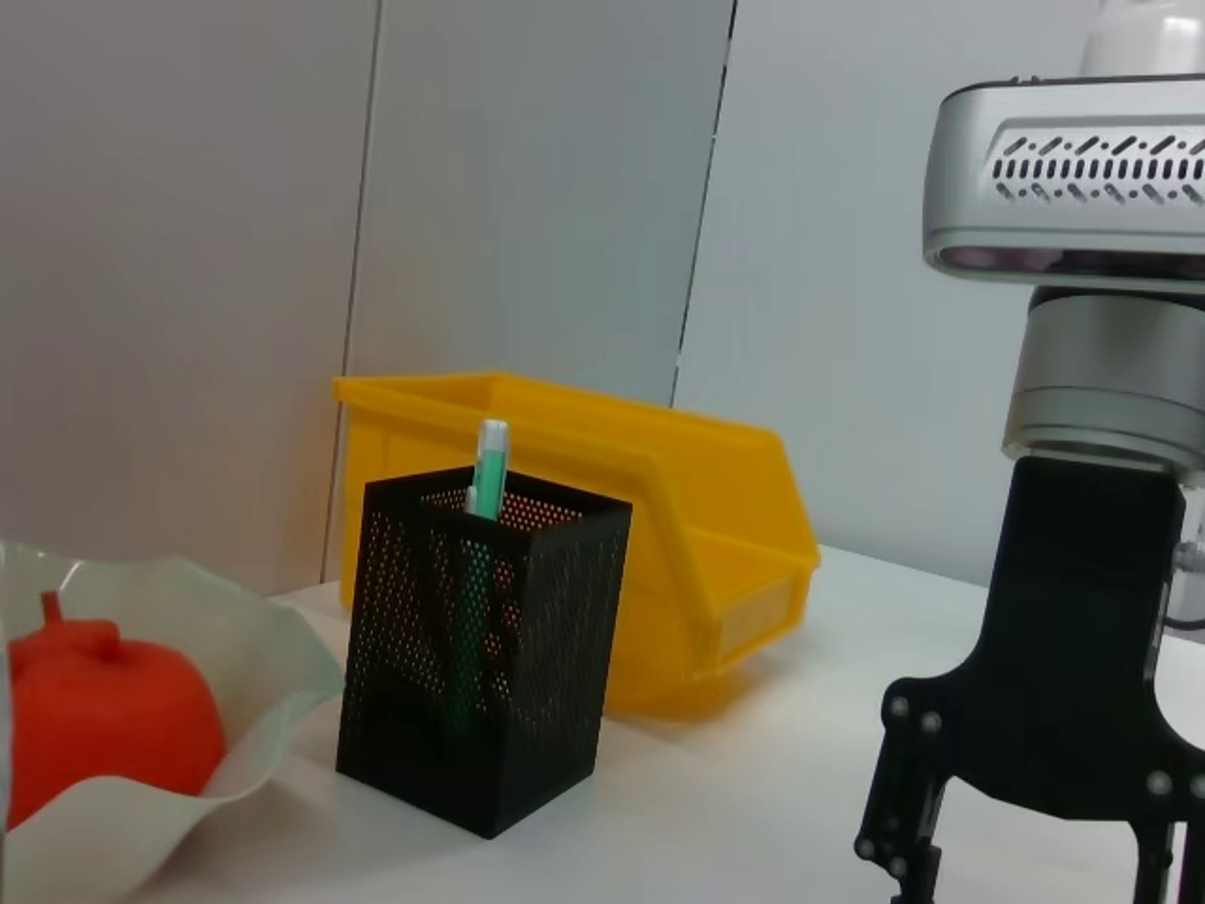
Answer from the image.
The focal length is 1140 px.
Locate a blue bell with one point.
The camera can't see the blue bell from here.

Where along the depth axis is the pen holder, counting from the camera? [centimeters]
38.6 cm

